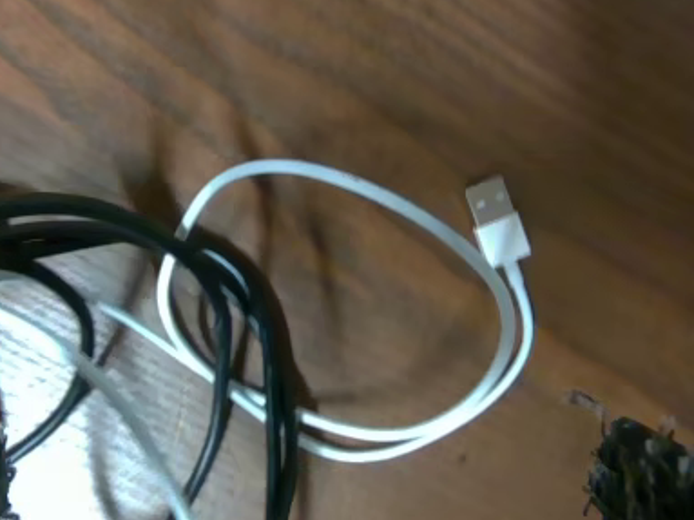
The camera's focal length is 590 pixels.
**Where's the white plug near (499, 231) relative to the claw, left or right?**
Right for the white plug near (499, 231).

**If the hand keeps moving straight where it points, how far until the fingertips are level with the white plug near (499, 231)?**
Close to 4.0 inches.

**Determine the vertical component, in the gripper camera image, of the white plug near (499, 231)'s offset from the gripper's pointing line.**
Move 0.3 inches up.

